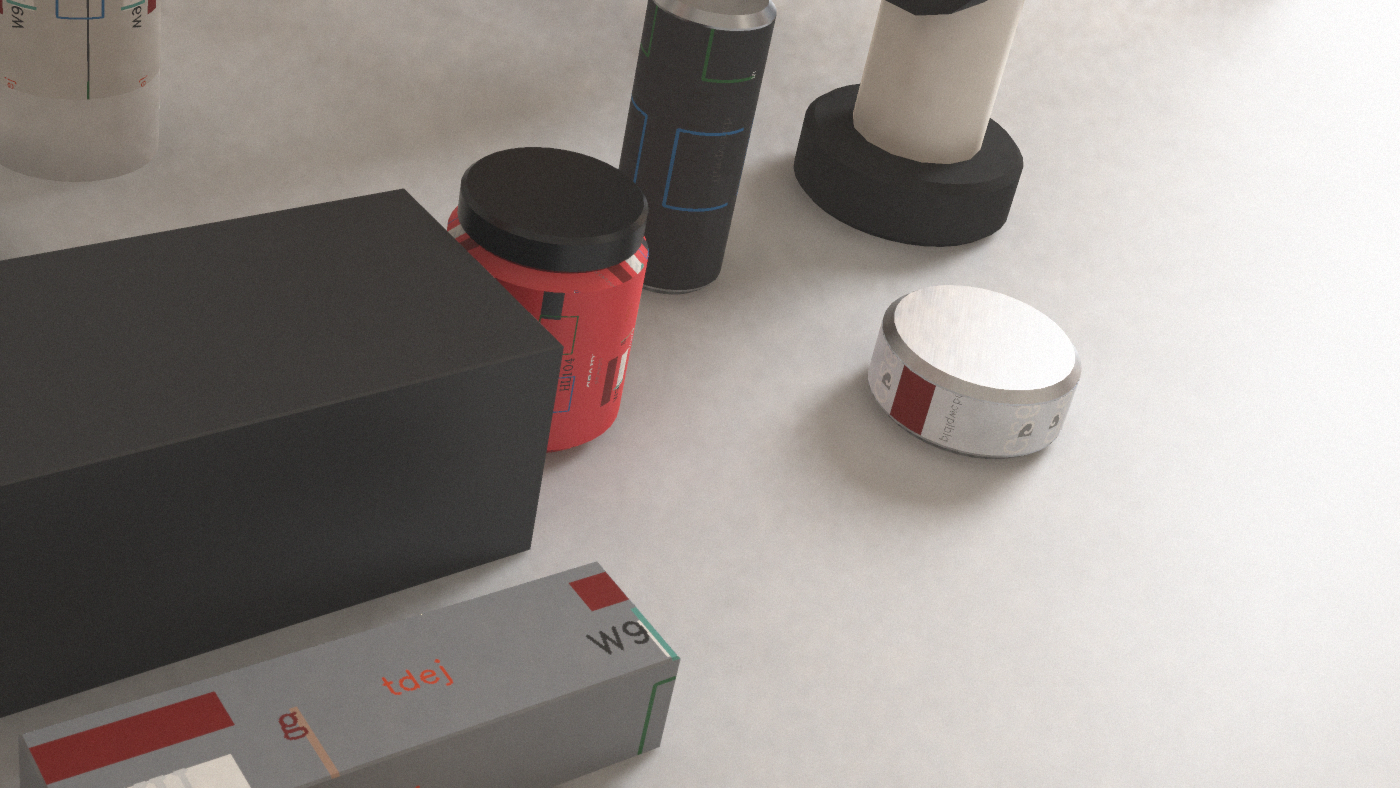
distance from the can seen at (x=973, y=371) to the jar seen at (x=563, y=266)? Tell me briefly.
That's roughly 18.5 cm.
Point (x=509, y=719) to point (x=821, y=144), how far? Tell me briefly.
43.1 cm
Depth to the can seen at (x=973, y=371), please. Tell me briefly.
The camera is 74.5 cm from the can seen at (x=973, y=371).
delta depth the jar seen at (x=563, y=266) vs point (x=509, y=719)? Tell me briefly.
11.8 cm farther.
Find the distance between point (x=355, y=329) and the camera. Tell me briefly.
59.5 cm from the camera.
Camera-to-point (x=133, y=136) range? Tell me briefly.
Roughly 81.1 cm.
